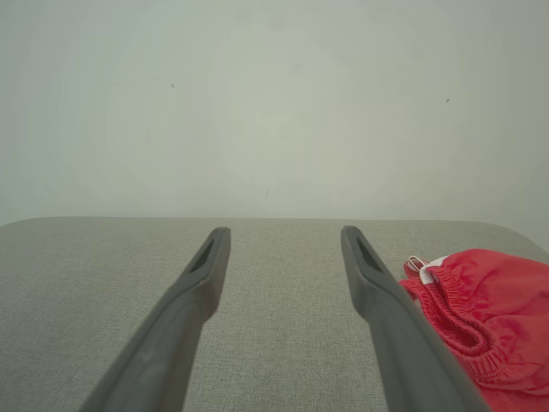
Q: Checking: how far is the garment seen at (524, 320) from my camera right now, in mm? Just the number.
A: 192
Q: Check if the spot at (419, 393) is closer to camera than the spot at (512, 99). Write 1 for yes and 0 for no.
A: 1
Q: Tell me the distance from the viewpoint to the spot at (485, 137). Give it in mm. Just the number.
A: 545
Q: Camera-to-spot at (417, 161) range, in mm? Just the number.
A: 586
